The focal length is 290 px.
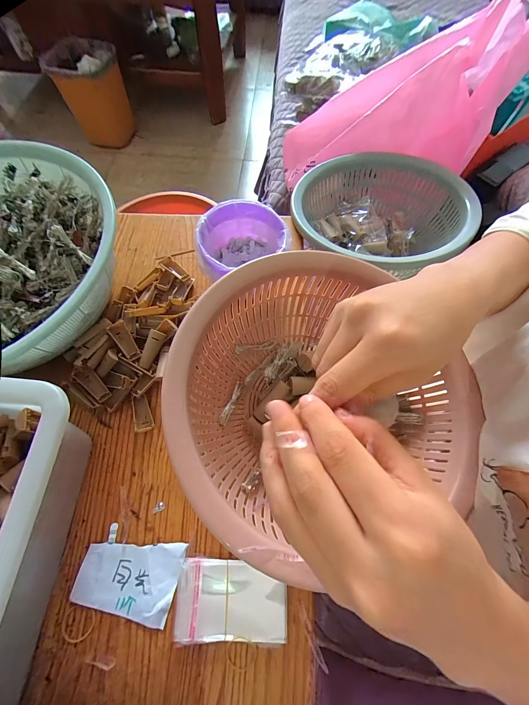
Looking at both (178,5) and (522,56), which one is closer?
(522,56)

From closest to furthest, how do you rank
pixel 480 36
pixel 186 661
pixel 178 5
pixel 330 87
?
pixel 186 661
pixel 480 36
pixel 330 87
pixel 178 5

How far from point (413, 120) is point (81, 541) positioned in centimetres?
75.8

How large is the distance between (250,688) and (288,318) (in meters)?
0.36

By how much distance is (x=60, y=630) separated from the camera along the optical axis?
0.28 metres

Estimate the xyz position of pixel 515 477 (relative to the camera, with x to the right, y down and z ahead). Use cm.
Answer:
(17.3, 8.6, 19.8)

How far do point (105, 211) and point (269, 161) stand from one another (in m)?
0.56

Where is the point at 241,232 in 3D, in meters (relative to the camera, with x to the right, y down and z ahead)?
(-0.033, -0.169, 0.408)

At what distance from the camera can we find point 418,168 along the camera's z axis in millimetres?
512

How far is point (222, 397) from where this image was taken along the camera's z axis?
0.32 metres

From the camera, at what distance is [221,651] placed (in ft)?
0.89

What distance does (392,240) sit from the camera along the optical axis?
52.3 centimetres

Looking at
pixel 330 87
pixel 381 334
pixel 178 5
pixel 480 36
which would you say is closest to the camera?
pixel 381 334

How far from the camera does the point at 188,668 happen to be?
0.27 m

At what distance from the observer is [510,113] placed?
519 mm

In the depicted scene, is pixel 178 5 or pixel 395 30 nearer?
pixel 395 30

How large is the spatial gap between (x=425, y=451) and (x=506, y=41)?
2.143ft

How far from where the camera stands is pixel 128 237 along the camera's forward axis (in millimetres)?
458

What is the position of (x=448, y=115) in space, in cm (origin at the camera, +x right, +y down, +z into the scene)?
(30.1, -38.7, 47.2)

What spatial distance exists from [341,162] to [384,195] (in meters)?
0.11

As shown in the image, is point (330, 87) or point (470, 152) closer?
point (470, 152)

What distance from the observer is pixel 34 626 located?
10.35 inches

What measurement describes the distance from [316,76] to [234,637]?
958 mm
